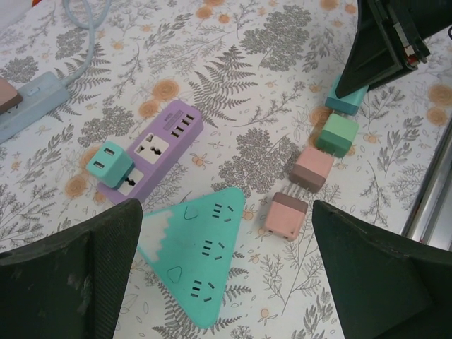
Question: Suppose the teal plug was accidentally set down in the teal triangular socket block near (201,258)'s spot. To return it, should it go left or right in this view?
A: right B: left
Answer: B: left

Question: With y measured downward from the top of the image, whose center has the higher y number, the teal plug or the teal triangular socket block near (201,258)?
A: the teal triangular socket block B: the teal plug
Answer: A: the teal triangular socket block

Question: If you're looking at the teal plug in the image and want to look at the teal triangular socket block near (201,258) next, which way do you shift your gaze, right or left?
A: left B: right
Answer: B: right

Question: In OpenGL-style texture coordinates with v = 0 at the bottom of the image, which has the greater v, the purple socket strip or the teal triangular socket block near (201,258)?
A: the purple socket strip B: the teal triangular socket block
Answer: A: the purple socket strip

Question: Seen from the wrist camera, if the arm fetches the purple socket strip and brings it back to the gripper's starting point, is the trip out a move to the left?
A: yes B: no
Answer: A: yes

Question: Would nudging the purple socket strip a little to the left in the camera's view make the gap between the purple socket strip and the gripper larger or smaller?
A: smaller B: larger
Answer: B: larger

